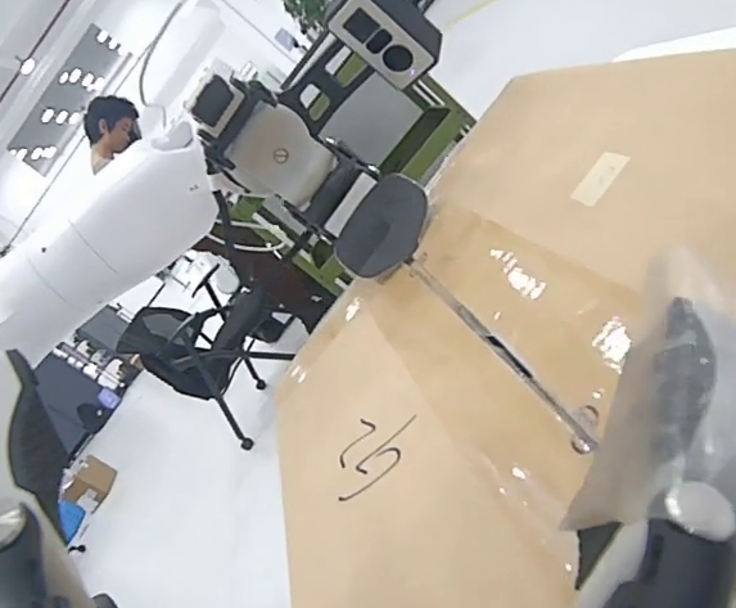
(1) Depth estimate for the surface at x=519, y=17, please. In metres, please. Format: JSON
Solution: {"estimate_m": 3.45}
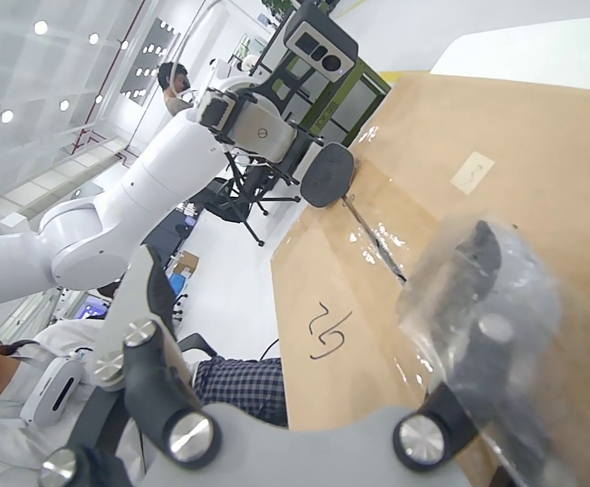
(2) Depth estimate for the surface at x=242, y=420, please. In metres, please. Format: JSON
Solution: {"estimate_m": 0.06}
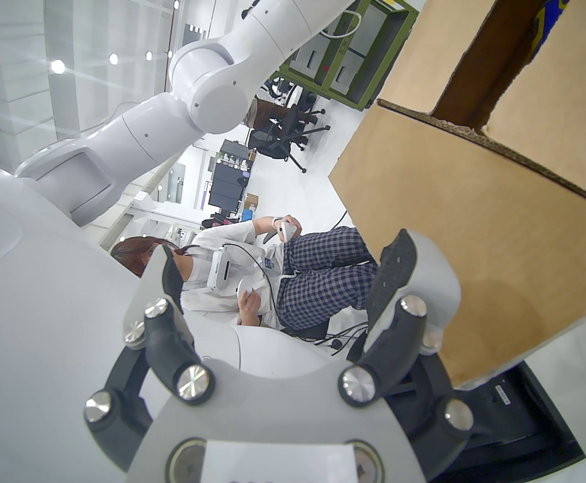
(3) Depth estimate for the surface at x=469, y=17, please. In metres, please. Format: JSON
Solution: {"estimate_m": 0.17}
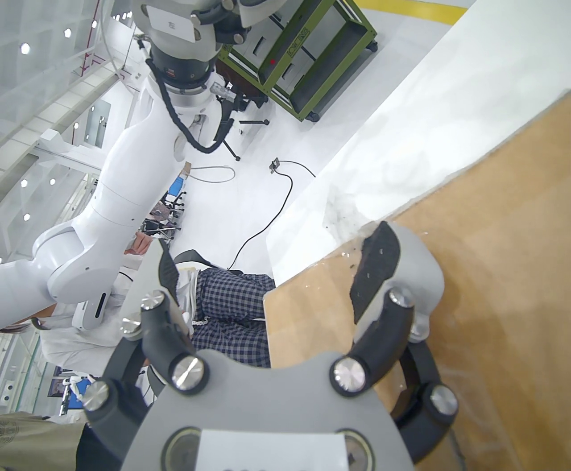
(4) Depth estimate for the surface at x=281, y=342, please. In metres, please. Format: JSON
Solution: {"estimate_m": 0.18}
